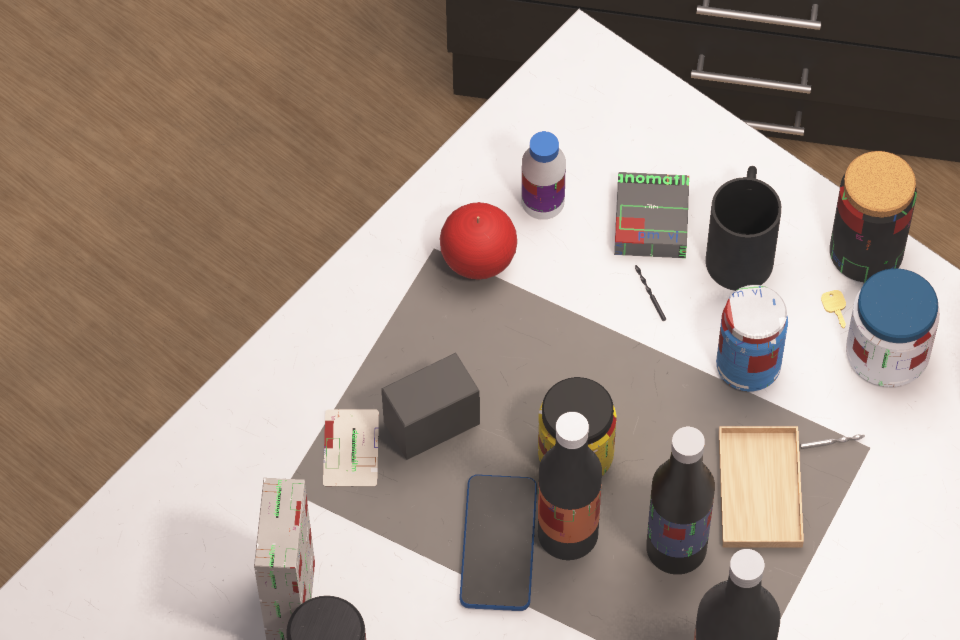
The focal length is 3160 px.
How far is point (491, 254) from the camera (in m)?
3.210
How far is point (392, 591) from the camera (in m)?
3.096
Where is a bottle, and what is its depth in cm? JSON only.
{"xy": [543, 177], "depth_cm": 322.9}
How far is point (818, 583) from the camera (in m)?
3.097
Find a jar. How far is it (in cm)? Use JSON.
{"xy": [752, 338], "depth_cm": 310.1}
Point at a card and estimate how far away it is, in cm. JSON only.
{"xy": [350, 448], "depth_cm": 317.0}
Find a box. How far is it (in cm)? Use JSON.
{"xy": [652, 215], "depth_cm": 327.0}
